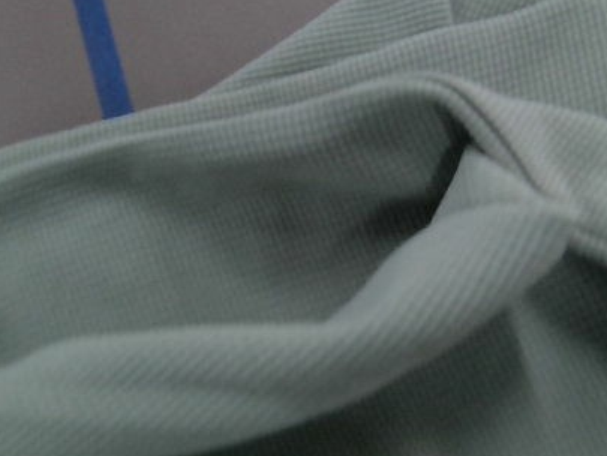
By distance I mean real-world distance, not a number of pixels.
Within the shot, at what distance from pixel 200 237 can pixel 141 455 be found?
6.1 cm

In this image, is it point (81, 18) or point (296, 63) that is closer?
point (296, 63)

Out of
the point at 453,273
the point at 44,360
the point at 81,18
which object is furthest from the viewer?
the point at 81,18

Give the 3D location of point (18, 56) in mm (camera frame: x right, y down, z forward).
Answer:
(-91, -55, 231)

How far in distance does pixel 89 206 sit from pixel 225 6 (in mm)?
74

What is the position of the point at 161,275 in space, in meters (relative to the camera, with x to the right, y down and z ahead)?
(-0.040, 0.013, 0.198)

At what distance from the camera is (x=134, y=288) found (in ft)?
0.65

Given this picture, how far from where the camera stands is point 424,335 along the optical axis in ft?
0.52

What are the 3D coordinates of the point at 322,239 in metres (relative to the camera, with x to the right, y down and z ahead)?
(0.005, 0.003, 0.195)

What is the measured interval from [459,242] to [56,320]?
0.382ft

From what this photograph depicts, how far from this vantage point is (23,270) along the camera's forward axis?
20.3 centimetres

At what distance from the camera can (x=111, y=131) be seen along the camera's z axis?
205mm

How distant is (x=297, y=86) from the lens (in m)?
0.20

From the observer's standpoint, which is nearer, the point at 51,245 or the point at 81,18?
the point at 51,245

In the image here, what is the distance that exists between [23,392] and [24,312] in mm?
29

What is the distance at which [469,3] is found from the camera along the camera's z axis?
0.650ft

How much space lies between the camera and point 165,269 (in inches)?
7.80

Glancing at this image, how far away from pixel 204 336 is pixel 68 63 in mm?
107

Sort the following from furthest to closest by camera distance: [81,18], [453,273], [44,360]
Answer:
[81,18] > [44,360] > [453,273]

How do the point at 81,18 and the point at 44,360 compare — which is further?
the point at 81,18

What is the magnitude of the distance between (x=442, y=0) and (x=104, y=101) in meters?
0.11

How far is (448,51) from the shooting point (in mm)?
190

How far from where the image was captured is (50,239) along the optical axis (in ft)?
0.67
